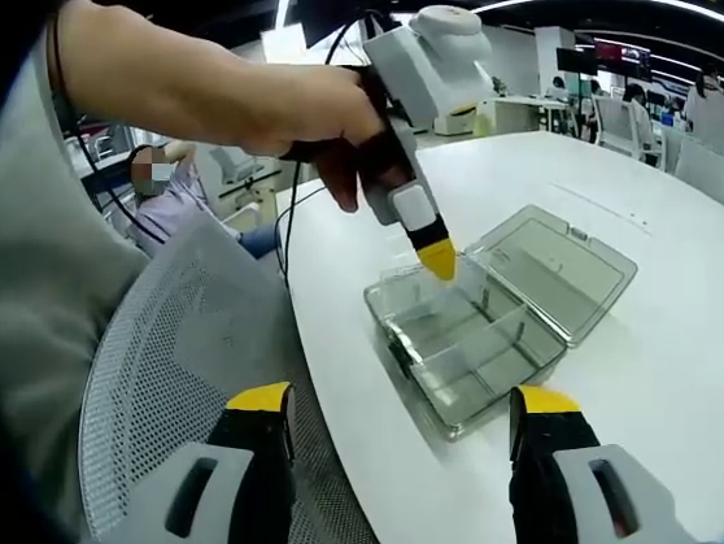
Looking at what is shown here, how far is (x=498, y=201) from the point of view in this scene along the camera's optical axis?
1.522ft

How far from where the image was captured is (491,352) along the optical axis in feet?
0.72

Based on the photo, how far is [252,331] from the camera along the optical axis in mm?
281

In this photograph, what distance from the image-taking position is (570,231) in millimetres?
238

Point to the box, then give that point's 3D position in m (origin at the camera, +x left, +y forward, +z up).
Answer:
(471, 340), at (-0.083, 0.194, -0.054)

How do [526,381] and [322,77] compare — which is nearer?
[322,77]

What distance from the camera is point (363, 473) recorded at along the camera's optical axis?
0.17 meters

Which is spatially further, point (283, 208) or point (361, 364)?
point (283, 208)

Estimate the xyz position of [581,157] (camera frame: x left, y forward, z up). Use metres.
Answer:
(-0.707, 0.620, 0.378)

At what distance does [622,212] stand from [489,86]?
19.29 inches

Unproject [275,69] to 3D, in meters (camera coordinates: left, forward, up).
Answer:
(0.055, 0.124, 0.118)

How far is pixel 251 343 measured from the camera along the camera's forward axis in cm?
26.7

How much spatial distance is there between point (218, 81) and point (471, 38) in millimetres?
146

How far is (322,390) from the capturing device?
245 millimetres

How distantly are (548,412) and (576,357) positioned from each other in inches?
7.20

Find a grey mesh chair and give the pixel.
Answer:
[151, 379]

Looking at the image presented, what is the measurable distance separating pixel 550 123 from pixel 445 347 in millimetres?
3965

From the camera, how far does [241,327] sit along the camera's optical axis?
271mm
